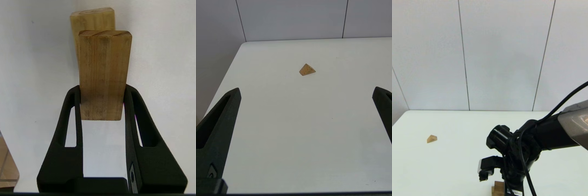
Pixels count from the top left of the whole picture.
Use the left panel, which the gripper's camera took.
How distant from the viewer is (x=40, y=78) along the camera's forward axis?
18.8 centimetres

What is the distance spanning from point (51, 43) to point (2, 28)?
48 millimetres

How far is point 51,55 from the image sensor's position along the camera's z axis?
0.18m

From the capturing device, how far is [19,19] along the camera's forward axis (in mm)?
158

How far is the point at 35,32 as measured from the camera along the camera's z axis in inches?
6.51

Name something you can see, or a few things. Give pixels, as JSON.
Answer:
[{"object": "rectangular building blocks", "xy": [103, 73]}, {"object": "arched building blocks", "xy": [92, 17]}]

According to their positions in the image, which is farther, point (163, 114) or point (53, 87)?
point (163, 114)

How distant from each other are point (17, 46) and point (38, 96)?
0.06 m

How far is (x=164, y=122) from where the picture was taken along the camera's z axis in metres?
0.25

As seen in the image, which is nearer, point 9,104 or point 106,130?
point 9,104

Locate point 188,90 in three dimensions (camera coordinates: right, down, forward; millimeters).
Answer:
(114, -9, 232)

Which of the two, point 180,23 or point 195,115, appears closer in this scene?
point 180,23

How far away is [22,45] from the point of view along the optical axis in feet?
0.56

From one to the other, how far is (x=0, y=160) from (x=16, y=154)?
3.827 feet

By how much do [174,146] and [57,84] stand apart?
208 mm

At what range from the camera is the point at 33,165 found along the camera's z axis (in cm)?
23.9

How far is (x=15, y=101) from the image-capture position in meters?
0.19

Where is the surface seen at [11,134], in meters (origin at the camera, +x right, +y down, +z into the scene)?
(-0.108, 0.045, 0.210)
